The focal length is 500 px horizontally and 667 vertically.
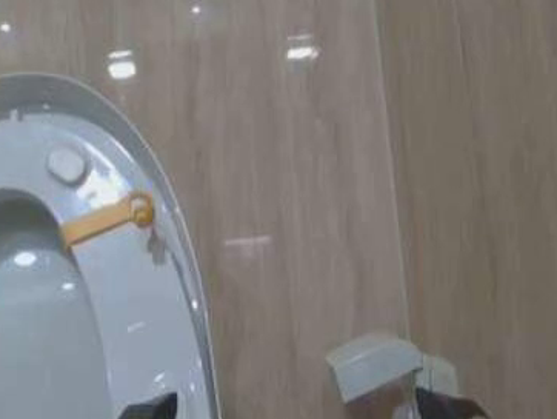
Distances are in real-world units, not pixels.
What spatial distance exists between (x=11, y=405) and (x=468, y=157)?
52.3cm

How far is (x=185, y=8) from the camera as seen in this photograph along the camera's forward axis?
0.793 m

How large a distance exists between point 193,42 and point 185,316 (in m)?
0.461

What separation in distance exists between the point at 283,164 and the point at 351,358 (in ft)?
0.838

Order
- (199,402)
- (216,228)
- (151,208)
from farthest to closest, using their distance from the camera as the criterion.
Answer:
1. (216,228)
2. (151,208)
3. (199,402)

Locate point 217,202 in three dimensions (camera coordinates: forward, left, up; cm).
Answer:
(74.8, 9.1, 0.8)

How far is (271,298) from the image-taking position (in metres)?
0.729

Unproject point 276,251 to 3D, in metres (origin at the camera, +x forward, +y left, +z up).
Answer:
(0.741, 0.004, -0.047)

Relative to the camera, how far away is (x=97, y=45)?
2.524 ft

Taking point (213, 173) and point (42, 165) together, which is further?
point (213, 173)

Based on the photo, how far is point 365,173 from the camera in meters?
0.773

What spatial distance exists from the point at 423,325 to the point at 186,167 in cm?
39.4

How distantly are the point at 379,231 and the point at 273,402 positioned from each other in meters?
0.248

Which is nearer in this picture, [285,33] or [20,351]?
[20,351]

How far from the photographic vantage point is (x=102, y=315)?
1.369ft

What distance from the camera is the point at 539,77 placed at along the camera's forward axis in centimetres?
44.9

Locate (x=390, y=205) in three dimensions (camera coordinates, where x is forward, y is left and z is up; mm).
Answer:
(766, -170, 5)

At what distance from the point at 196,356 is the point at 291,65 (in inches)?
19.10

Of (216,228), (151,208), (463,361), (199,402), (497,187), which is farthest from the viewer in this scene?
(216,228)

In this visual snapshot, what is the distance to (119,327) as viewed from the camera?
0.410 meters

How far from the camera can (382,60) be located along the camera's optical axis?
0.811 m

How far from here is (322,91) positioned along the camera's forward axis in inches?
31.19

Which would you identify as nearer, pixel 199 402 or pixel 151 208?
pixel 199 402
